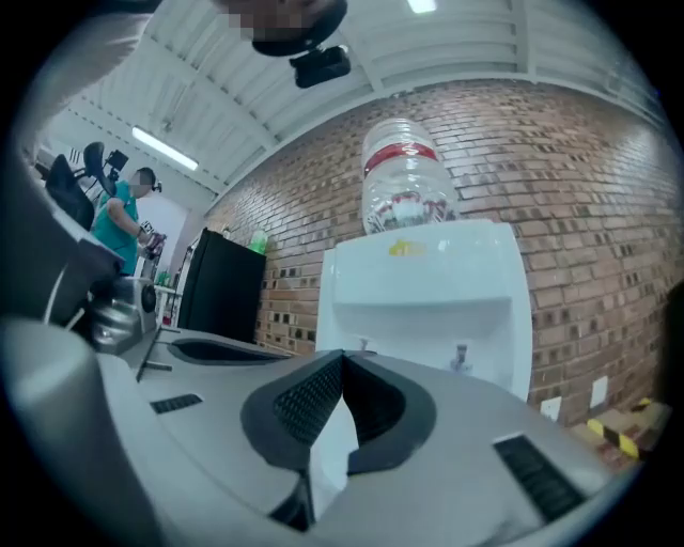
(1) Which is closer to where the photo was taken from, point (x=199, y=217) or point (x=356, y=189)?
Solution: Point (x=356, y=189).
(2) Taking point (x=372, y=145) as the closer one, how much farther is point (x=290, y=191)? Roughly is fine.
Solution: Roughly 27 inches.
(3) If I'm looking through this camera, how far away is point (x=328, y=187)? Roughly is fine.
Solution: Roughly 34 inches.
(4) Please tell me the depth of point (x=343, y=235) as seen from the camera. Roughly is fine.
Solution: Roughly 28 inches.
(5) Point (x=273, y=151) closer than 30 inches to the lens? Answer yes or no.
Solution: No.
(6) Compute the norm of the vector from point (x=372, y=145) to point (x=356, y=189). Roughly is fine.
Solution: Roughly 15 inches.
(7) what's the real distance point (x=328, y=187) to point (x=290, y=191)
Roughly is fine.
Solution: Roughly 14 inches.
